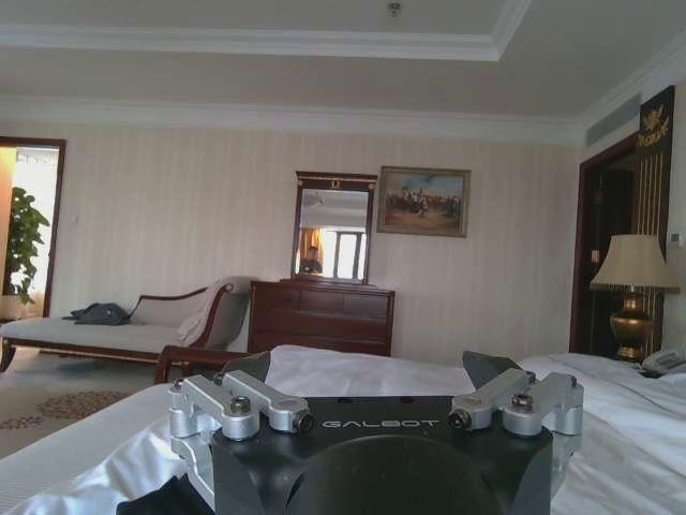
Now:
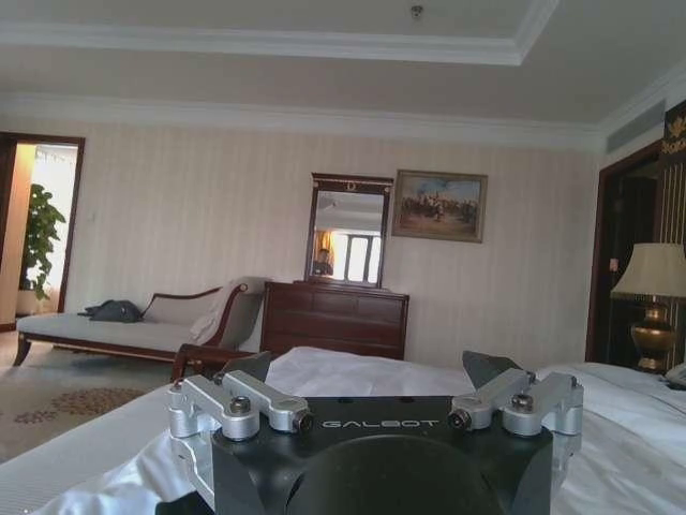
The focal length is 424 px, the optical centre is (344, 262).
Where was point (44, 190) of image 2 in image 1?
[26, 193]
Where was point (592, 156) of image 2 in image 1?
[572, 149]
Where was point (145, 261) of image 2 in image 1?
[130, 263]
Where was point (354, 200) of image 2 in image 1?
[339, 197]
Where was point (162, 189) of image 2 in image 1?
[146, 190]
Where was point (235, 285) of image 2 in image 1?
[221, 285]
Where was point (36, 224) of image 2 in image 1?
[19, 228]
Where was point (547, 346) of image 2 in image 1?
[532, 337]
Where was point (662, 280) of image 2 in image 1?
[639, 271]
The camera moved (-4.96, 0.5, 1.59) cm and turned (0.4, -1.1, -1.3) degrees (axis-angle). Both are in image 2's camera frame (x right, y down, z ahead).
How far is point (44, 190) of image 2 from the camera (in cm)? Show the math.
Same point in image 1: (26, 193)
Lens distortion: small
Without the rotation = (26, 193) rotated by (-0.4, 1.1, 1.3) degrees = (40, 190)
Parallax in x = 40 - 44 = -4 px, too small to triangulate
Depth by eye ≈ 436.5 cm
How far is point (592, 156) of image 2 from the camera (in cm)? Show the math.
Same point in image 1: (572, 149)
Lens distortion: small
Without the rotation = (572, 149) rotated by (-0.4, 1.1, 1.3) degrees = (585, 156)
Parallax in x = 585 - 592 = -7 px, too small to triangulate
Depth by eye ≈ 350.8 cm
